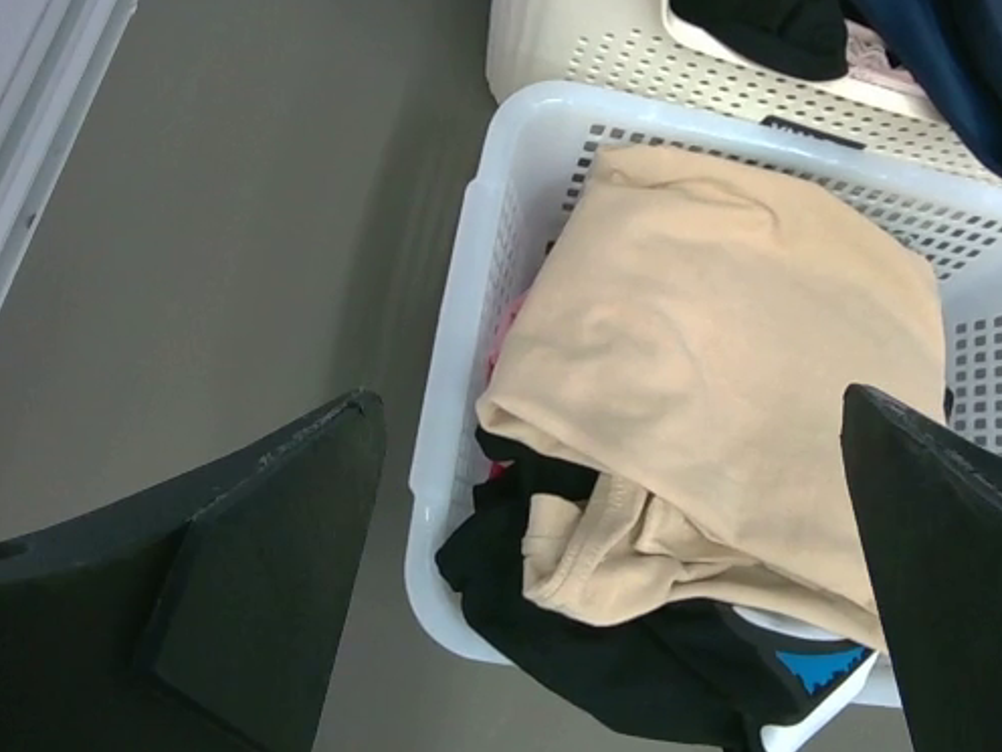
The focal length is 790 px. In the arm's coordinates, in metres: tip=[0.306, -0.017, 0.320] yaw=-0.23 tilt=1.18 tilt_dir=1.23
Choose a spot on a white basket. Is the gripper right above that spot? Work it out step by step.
White basket: at (463, 284)
Going straight down, the gripper lands at: (491, 486)
Offset right in the image ≈ -0.018 m
Offset up in the image ≈ 0.086 m
Image right, in the arm's axes = (cos(yaw), sin(yaw)) = (cos(-0.23), sin(-0.23)) = (0.974, -0.228)
Image up, in the arm's axes = (-sin(yaw), cos(yaw)) = (0.228, 0.974)
Move = offset right · image right + offset up · image up = -0.018 · (0.974, -0.228) + 0.086 · (0.228, 0.974) = (0.002, 0.088) m
Target = tip + move = (0.306, -0.017) + (0.002, 0.088) = (0.308, 0.071) m
Length of the move = √(0.002² + 0.088²) = 0.088 m
Lined up (within 0.02 m)? 0.088 ≥ 0.02, so no
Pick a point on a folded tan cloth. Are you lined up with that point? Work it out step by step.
Folded tan cloth: at (736, 366)
Going straight down, the gripper lands at: (491, 486)
Offset right in the image ≈ 0.110 m
Offset up in the image ≈ 0.056 m
Image right, in the arm's axes = (cos(yaw), sin(yaw)) = (cos(-0.23), sin(-0.23)) = (0.974, -0.228)
Image up, in the arm's axes = (-sin(yaw), cos(yaw)) = (0.228, 0.974)
Move = offset right · image right + offset up · image up = 0.110 · (0.974, -0.228) + 0.056 · (0.228, 0.974) = (0.120, 0.029) m
Target = tip + move = (0.306, -0.017) + (0.120, 0.029) = (0.426, 0.012) m
Length of the move = √(0.120² + 0.029²) = 0.123 m
Lined up (within 0.02 m)? 0.123 ≥ 0.02, so no
